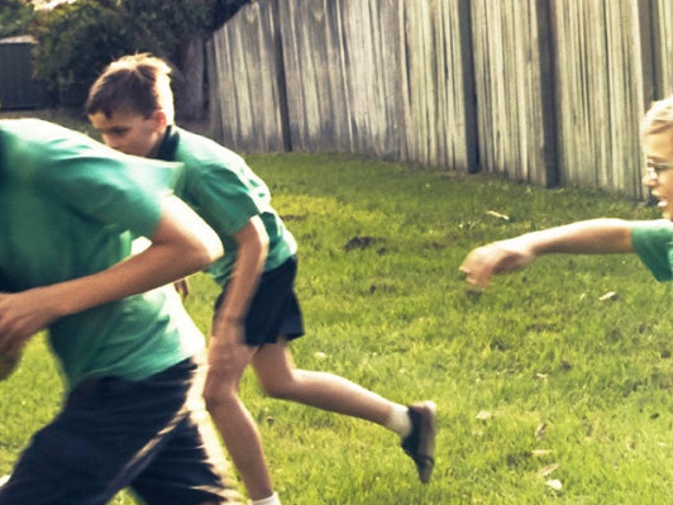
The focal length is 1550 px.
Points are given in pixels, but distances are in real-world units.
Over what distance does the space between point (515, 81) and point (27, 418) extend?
682 cm

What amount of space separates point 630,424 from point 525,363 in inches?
46.2

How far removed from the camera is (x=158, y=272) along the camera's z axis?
10.7 feet

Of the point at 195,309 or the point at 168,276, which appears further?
the point at 195,309

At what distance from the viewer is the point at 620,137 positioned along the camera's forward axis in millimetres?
11145

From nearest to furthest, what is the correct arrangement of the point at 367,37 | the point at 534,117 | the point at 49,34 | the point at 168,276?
the point at 168,276 < the point at 534,117 < the point at 367,37 < the point at 49,34

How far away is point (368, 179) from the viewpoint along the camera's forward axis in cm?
1419

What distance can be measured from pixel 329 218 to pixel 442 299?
333 centimetres

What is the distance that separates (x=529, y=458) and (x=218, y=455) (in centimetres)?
223

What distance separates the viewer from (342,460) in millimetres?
5792

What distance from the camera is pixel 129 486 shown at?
3518 millimetres

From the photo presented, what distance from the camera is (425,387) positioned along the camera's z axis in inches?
267

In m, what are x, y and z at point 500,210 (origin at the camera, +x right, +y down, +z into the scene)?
(1.20, -0.30, 11.31)

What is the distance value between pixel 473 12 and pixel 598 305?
225 inches

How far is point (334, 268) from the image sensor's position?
9.90 meters

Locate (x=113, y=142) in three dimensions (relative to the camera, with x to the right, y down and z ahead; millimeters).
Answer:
(-689, -340, 4821)

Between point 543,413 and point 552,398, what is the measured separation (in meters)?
0.26

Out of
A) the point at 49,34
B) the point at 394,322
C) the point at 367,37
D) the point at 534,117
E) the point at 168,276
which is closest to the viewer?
the point at 168,276

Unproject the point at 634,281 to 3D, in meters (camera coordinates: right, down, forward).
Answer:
(1.66, 0.16, 8.61)

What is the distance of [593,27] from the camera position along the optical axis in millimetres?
11318

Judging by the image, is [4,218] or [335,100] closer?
[4,218]

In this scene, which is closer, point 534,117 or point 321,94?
point 534,117

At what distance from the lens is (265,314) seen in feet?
17.2
